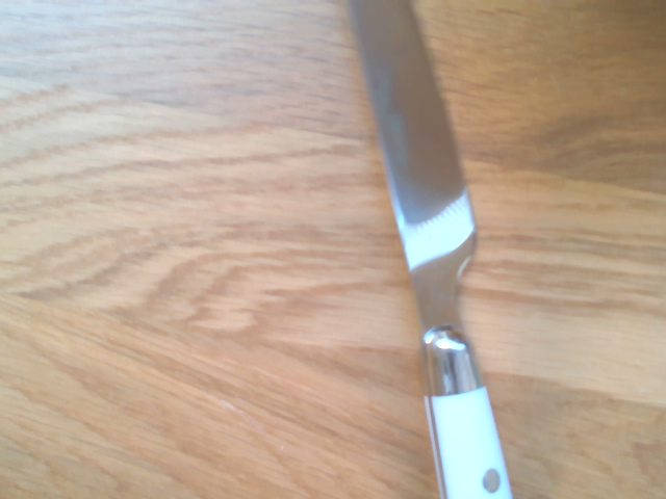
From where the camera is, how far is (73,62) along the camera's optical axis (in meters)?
0.156

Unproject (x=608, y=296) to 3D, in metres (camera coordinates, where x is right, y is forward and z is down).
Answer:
(0.068, 0.159, 0.013)

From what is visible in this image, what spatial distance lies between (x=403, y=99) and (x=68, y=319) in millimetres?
98

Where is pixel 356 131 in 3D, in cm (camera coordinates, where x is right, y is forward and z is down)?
(0.6, 15.8, -2.8)

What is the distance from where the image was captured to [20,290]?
0.153 metres

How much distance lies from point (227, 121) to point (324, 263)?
0.140ft

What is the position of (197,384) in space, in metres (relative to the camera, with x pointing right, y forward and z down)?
(-0.033, 0.154, 0.034)

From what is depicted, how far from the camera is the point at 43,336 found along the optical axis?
153 mm

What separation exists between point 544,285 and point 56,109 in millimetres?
128

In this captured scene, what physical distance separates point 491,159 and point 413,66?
0.031 metres

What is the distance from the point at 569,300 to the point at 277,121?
0.086m

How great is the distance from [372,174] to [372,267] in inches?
0.93

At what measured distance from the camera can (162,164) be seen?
156 millimetres

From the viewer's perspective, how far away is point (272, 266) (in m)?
0.156

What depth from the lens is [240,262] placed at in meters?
0.156

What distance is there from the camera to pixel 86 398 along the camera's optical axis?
153mm

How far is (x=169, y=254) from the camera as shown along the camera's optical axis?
0.155 meters

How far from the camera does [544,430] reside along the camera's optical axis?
6.18 inches
